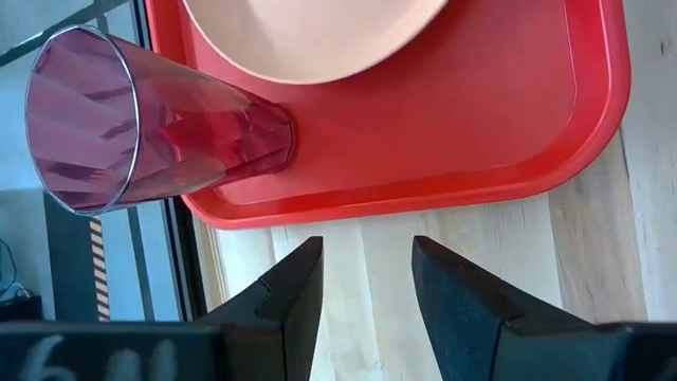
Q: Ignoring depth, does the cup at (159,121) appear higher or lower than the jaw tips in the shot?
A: higher
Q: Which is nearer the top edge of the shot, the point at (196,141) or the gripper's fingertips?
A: the point at (196,141)
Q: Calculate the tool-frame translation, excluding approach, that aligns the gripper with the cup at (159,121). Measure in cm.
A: 9.4cm to the left, 3.3cm up
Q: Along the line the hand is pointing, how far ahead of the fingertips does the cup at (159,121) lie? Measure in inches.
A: about 2.4in
